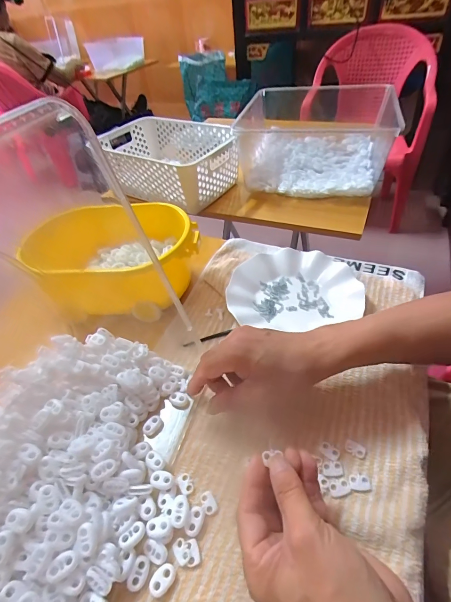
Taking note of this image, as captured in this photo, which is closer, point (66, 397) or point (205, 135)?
point (66, 397)

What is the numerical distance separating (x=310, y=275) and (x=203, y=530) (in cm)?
34.9

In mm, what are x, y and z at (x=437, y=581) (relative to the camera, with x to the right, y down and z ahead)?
(193, 255, 291)

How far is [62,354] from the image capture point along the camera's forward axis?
0.34 m

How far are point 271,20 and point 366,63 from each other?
46.1cm

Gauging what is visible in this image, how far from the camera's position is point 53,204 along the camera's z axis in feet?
7.07

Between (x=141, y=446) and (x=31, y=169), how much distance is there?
7.250 feet

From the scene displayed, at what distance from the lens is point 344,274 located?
46.6 cm

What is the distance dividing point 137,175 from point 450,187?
4.398ft

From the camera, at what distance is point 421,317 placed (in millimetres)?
316

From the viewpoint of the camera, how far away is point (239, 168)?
2.331 ft

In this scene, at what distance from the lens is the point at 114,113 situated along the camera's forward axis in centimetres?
214.5

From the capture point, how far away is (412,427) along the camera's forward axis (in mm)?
319

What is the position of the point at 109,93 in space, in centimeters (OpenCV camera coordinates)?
(-77.8, -138.7, 214.0)

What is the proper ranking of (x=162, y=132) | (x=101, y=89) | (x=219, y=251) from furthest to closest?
(x=101, y=89), (x=162, y=132), (x=219, y=251)

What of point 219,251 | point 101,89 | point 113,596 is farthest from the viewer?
point 101,89

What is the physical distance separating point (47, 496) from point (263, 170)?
67.3cm

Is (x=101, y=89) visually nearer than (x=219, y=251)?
No

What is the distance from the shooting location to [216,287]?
1.614ft

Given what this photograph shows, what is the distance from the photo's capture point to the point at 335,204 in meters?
0.65

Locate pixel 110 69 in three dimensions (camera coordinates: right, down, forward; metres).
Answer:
(-0.822, -1.652, 2.280)

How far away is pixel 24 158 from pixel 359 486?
92.27 inches

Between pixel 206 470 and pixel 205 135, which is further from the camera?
pixel 205 135
